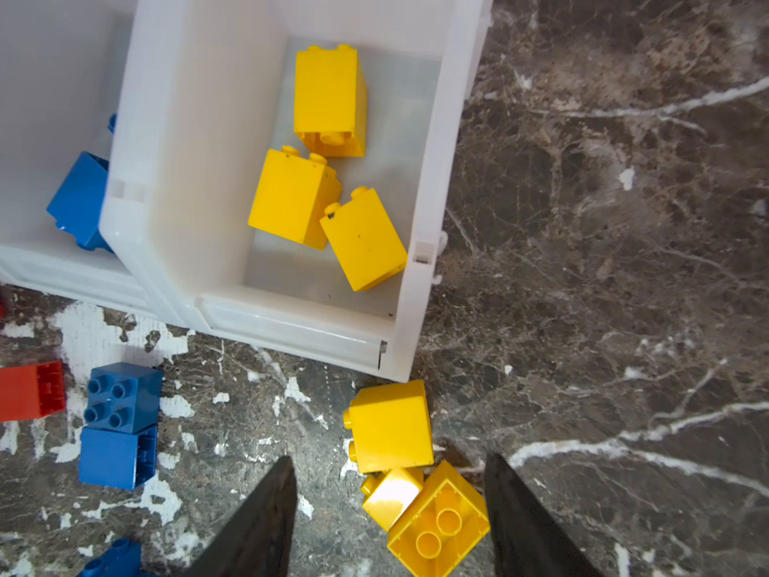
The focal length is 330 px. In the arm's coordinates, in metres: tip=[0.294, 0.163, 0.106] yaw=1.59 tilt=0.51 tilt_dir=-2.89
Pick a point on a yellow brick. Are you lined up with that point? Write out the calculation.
Yellow brick: pixel (299, 185)
Where the gripper would land: (402, 401)
Gap right in the picture ≈ -0.051 m
Gap up in the picture ≈ 0.101 m
Picture right, in the arm's axes = (cos(yaw), sin(yaw)) = (cos(1.59), sin(1.59)) = (-0.019, 1.000)
Picture up, in the arm's axes = (-sin(yaw), cos(yaw)) = (-1.000, -0.019)
Move = gap right · picture right + gap up · picture up = -0.051 · (-0.019, 1.000) + 0.101 · (-1.000, -0.019) = (-0.100, -0.053) m
Goal = tip + move = (0.294, 0.163) + (-0.100, -0.053) = (0.194, 0.110) m
Distance to move = √((-0.100)² + (-0.053)²) = 0.113 m
Lined up (within 0.02 m)? 0.113 ≥ 0.02, so no
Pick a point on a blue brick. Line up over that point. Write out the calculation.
Blue brick: pixel (123, 403)
Where the gripper would land: (402, 401)
Gap right in the picture ≈ -0.167 m
Gap up in the picture ≈ -0.010 m
Picture right, in the arm's axes = (cos(yaw), sin(yaw)) = (cos(1.59), sin(1.59)) = (-0.019, 1.000)
Picture up, in the arm's axes = (-sin(yaw), cos(yaw)) = (-1.000, -0.019)
Move = gap right · picture right + gap up · picture up = -0.167 · (-0.019, 1.000) + (-0.010) · (-1.000, -0.019) = (0.013, -0.167) m
Goal = tip + move = (0.294, 0.163) + (0.013, -0.167) = (0.307, -0.004) m
Distance to move = √(0.013² + (-0.167)²) = 0.168 m
Lined up to begin with (within 0.02 m)? 0.168 ≥ 0.02, so no
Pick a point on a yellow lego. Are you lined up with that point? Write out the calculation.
Yellow lego: pixel (331, 93)
Where the gripper would land: (402, 401)
Gap right in the picture ≈ -0.034 m
Gap up in the picture ≈ 0.144 m
Picture right, in the arm's axes = (cos(yaw), sin(yaw)) = (cos(1.59), sin(1.59)) = (-0.019, 1.000)
Picture up, in the arm's axes = (-sin(yaw), cos(yaw)) = (-1.000, -0.019)
Move = gap right · picture right + gap up · picture up = -0.034 · (-0.019, 1.000) + 0.144 · (-1.000, -0.019) = (-0.143, -0.037) m
Goal = tip + move = (0.294, 0.163) + (-0.143, -0.037) = (0.151, 0.126) m
Distance to move = √((-0.143)² + (-0.037)²) = 0.148 m
Lined up (within 0.02 m)? 0.148 ≥ 0.02, so no
